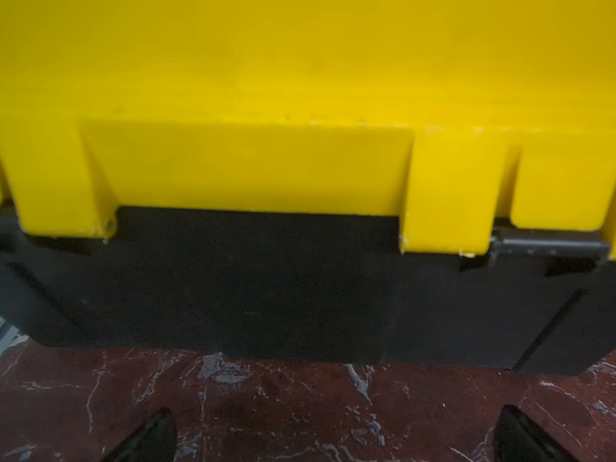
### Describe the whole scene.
A plastic box with a yellow upper part and a black lower part fills most of the view, with yellow tabs hanging down over the black part. It sits on a dark reddish-brown surface with pale, marble-like veins. Two dark gripper tips show at the bottom edge.

### Which lies at the greater depth: the spot at pixel <527, 340> or the spot at pixel <290, 200>?
I think the spot at pixel <527, 340>.

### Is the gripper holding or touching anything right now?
No, the dark gripper tips at the bottom of the photo don't appear to be holding or touching anything.

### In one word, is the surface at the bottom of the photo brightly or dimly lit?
Dimly

### Please report the distance between the lens and the yellow-and-black toolbox seen at <323, 75>. [inches]
The camera is 2.9 in from the yellow-and-black toolbox seen at <323, 75>.

### Distance from the yellow-and-black toolbox seen at <323, 75> to the spot at pixel <290, 200>? [inches]
1.2 in

### Do you think the spot at pixel <448, 56> or the spot at pixel <171, 287> is closer to the camera?
It's the spot at pixel <448, 56>.

